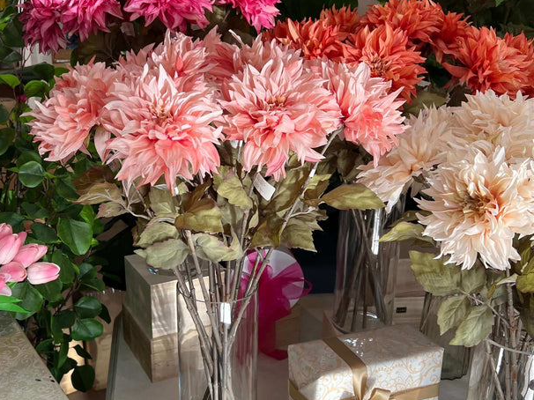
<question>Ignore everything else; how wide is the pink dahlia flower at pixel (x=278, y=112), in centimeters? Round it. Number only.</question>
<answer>15</answer>
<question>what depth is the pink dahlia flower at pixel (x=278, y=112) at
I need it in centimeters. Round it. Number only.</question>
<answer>105</answer>
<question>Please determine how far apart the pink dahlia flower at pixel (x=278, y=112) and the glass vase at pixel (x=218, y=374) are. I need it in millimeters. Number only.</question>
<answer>423</answer>
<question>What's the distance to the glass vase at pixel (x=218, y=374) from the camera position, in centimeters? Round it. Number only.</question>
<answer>132</answer>
